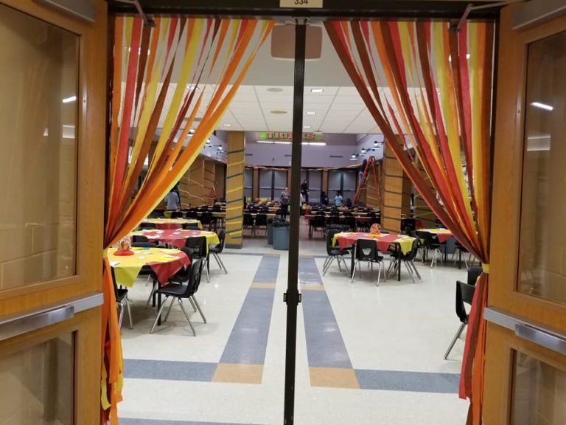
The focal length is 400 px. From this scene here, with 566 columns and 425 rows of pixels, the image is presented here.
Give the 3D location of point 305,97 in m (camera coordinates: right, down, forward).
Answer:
(0.38, -1.94, 6.79)

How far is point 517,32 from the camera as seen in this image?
7.02 feet

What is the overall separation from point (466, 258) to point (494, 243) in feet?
27.9

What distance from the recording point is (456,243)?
9.66 m

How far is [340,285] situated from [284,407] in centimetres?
465

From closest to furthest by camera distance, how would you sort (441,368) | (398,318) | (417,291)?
(441,368) → (398,318) → (417,291)

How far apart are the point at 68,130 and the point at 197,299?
405 cm

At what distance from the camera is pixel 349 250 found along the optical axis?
7.98 m

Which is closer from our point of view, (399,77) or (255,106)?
(399,77)

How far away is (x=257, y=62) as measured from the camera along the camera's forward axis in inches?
193

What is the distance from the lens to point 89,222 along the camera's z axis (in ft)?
7.46

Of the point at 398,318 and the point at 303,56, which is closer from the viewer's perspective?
the point at 303,56

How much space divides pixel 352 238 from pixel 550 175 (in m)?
5.34

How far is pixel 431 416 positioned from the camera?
2949mm

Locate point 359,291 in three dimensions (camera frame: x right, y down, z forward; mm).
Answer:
(1264, 1301, 6688)

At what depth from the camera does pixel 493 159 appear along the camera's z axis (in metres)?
2.34

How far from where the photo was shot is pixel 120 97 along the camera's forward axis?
8.09ft

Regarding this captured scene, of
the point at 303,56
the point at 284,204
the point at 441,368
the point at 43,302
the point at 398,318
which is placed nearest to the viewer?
the point at 43,302

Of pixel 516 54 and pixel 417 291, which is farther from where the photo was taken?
pixel 417 291

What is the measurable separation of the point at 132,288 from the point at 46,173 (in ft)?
15.2

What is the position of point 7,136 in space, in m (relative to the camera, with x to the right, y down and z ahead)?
(-1.42, -0.39, 2.07)

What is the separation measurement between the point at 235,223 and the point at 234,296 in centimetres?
532

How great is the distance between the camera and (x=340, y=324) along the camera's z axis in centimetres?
498
